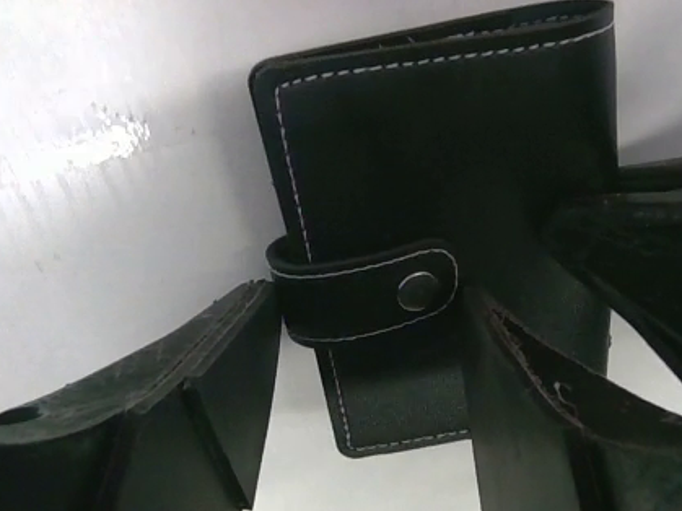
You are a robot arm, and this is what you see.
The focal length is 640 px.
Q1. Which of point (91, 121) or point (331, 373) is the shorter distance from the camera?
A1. point (91, 121)

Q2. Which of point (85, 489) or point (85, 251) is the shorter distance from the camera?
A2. point (85, 489)

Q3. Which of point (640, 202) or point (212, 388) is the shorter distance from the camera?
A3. point (212, 388)

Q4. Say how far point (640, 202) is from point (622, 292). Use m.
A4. ~0.02 m

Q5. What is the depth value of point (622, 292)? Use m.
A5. ~0.13 m

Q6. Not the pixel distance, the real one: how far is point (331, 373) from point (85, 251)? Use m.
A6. ~0.07 m

